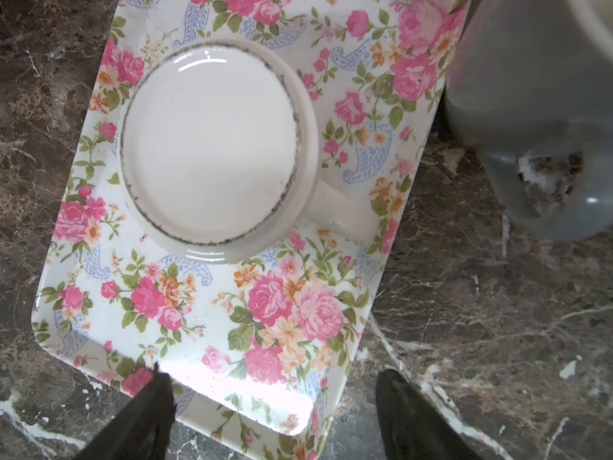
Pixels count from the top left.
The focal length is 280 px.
Operator: In a frame centered on the grey mug at pixel x=523, y=111 with image x pointing right, is the x coordinate of the white mug at pixel x=211, y=154 positive or negative?
A) positive B) negative
Robot: B
Operator: In the horizontal range covered by the white mug at pixel x=211, y=154 and the grey mug at pixel x=523, y=111, is the white mug at pixel x=211, y=154 at the left or right end?
A) left B) right
Robot: A
